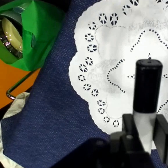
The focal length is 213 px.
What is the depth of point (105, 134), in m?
0.376
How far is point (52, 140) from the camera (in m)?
0.419
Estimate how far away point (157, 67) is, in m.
0.154
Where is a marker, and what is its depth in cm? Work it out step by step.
Position in the image: (147, 86)
Edge pixels: (133, 104), (157, 107)
Size in pixels = √((157 − 133)² + (107 − 104)²) = 24 px
True size ≈ 1.9 cm
Depth = focal length × true size / size in pixels = 213 × 1.9 / 24 = 16.9 cm
